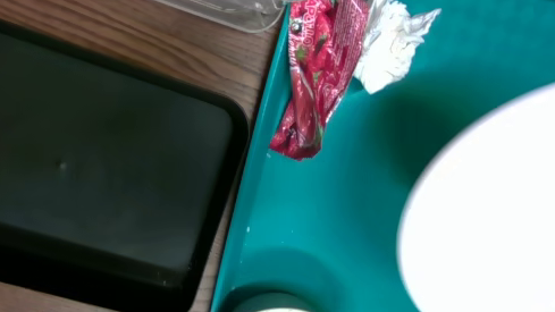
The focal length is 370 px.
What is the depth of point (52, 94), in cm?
28.2
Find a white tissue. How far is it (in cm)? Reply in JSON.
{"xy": [395, 32], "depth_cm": 25.2}
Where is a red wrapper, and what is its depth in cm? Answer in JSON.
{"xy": [327, 23], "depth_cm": 25.4}
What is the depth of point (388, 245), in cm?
33.8
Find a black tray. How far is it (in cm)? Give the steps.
Location: (62, 157)
Opposite edges: (12, 282), (70, 46)
Apparent span = sqrt((70 - 12)^2 + (282 - 46)^2) = 243 px
Physical span ≈ 19.4 cm
Distance = focal length * physical span / apparent span = 370 * 19.4 / 243 = 29.5 cm
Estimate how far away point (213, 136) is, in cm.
29.9
